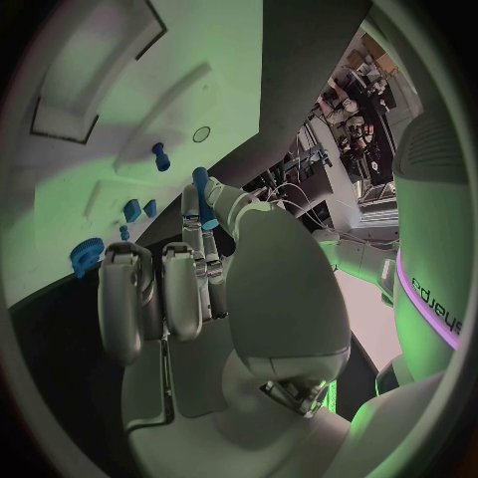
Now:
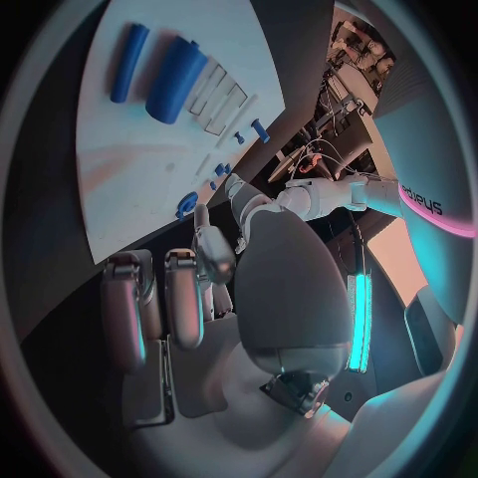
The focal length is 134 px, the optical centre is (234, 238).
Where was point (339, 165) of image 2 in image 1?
[300, 211]
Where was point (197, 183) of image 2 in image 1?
[97, 226]
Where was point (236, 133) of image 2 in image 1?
[159, 146]
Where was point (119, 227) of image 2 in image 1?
out of view
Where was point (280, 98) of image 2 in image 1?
[258, 106]
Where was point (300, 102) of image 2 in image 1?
[279, 131]
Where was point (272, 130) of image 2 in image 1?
[234, 161]
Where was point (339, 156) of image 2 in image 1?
[299, 203]
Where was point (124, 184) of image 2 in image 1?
out of view
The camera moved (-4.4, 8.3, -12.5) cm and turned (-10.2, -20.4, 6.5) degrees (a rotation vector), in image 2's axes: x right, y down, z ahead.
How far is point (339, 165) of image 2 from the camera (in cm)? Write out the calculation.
Match in image 1: (300, 211)
Lens distortion: too large to triangulate
Estimated depth ~ 111.1 cm
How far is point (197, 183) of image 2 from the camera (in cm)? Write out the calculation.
Match in image 1: (97, 226)
Lens distortion: too large to triangulate
Estimated depth ~ 30.3 cm
